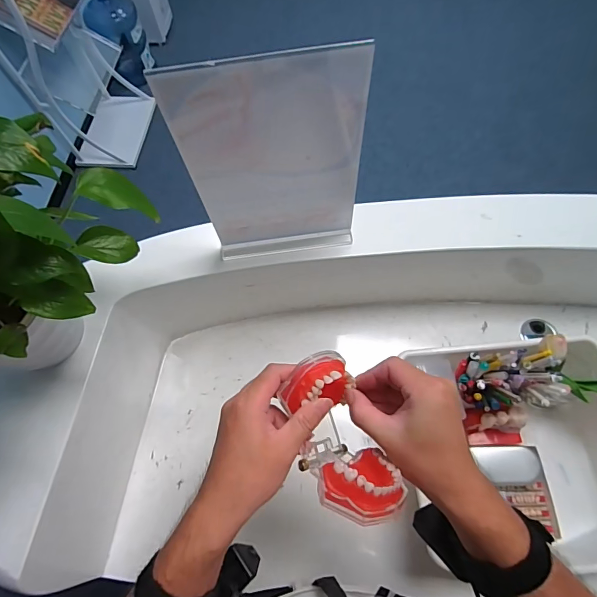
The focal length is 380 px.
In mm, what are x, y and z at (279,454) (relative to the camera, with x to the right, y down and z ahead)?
(-16, 129, 317)

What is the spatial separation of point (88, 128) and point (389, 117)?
5.128 feet

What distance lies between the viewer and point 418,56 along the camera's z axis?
2038 mm

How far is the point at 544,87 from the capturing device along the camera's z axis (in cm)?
194.3

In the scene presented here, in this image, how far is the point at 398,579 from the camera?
0.606m

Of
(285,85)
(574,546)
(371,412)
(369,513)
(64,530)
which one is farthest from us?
(574,546)

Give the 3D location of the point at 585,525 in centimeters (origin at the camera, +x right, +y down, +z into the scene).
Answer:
(44.2, 34.8, 58.9)

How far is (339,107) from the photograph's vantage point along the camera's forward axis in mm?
396

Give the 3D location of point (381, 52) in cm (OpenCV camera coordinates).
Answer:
(45.3, -134.5, 209.6)

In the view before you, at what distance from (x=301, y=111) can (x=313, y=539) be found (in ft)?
2.048

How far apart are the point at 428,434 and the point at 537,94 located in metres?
2.261

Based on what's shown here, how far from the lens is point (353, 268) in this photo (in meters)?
0.767

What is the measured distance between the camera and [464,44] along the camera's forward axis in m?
2.066

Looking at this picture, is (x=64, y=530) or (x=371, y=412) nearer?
(x=371, y=412)

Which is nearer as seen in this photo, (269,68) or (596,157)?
(269,68)

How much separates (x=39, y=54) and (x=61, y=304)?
1.595 metres

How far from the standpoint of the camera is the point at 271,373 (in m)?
0.345

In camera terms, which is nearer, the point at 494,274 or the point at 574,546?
the point at 574,546

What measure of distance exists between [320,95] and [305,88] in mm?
18

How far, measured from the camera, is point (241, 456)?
30.9cm

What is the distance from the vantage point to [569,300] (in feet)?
2.480

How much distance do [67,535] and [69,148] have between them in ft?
6.165

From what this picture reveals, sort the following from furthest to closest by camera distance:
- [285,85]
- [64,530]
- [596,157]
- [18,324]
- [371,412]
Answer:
1. [596,157]
2. [64,530]
3. [18,324]
4. [285,85]
5. [371,412]
